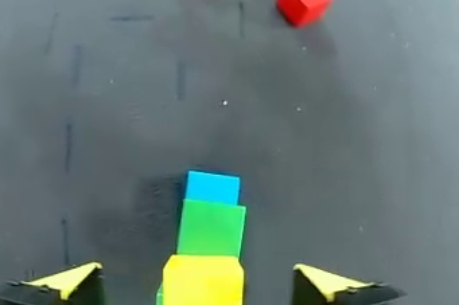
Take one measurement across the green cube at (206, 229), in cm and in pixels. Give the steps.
Physical size ≈ 3.0 cm
Endpoints: (181, 226), (242, 234)
Apparent size = √((242 - 181)² + (234 - 226)²) = 62 px
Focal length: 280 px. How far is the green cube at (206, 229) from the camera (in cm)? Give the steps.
Depth = focal length × physical size / apparent size = 280 × 3.0 / 62 = 13.5 cm
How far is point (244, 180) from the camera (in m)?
0.192
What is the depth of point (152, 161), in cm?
19.4
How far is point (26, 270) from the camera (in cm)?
18.6
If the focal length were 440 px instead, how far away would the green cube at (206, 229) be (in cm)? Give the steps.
Depth = focal length × physical size / apparent size = 440 × 3.0 / 62 = 21.3 cm
